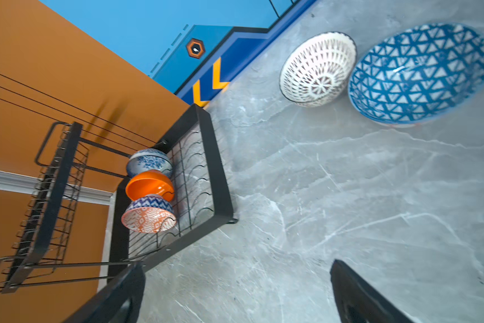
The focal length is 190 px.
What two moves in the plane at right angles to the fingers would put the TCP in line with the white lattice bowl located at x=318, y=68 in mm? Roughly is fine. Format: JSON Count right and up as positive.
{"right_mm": 146, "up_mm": 78}
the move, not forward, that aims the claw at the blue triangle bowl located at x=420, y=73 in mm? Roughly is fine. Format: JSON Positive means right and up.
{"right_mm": 237, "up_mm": 75}
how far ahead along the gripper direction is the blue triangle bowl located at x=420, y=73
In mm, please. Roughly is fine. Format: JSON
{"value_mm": 198}
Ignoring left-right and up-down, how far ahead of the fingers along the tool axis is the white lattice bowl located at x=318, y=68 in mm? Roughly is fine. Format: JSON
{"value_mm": 302}
